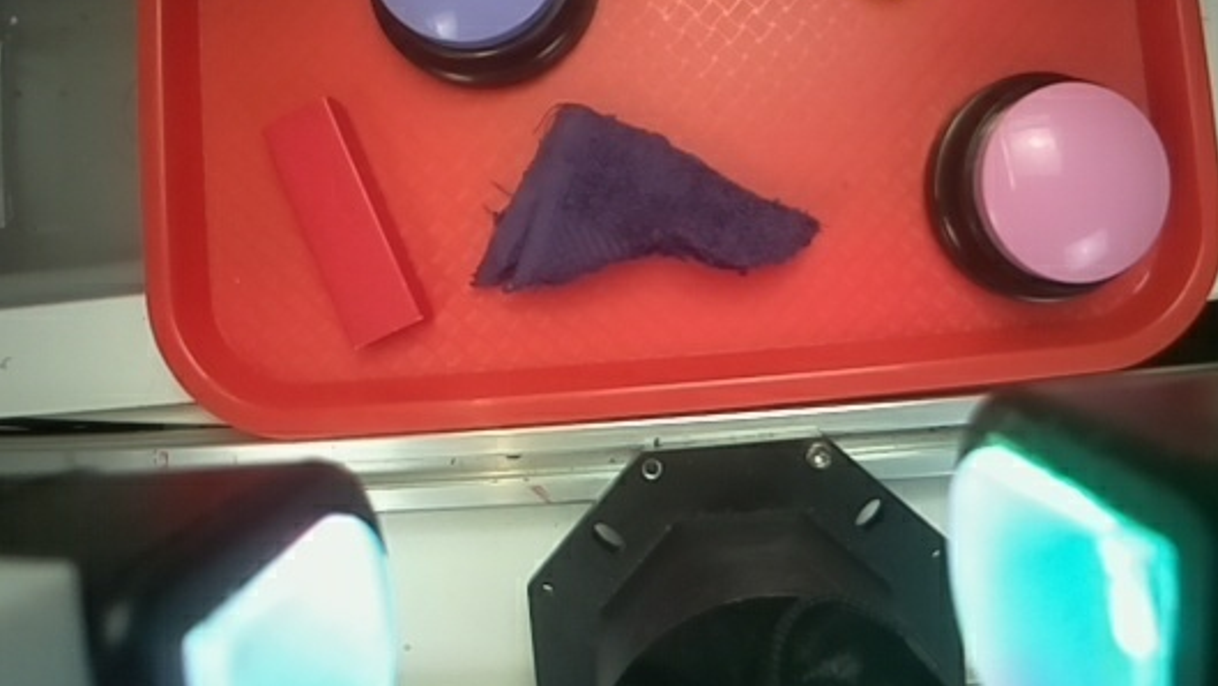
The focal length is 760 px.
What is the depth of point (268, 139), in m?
0.285
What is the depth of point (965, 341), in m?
0.288
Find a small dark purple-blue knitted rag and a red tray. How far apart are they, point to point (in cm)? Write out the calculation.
Small dark purple-blue knitted rag: pixel (609, 194), depth ≈ 28.0 cm
Red tray: pixel (735, 42), depth ≈ 29.9 cm
Gap across the image ≈ 7.8 cm
Depth gap = 29.9 - 28.0 = 1.9 cm
Total distance = sqrt(gap across the image^2 + depth gap^2) = sqrt(7.8^2 + 1.9^2) = 8.0 cm
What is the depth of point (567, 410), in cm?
27.8
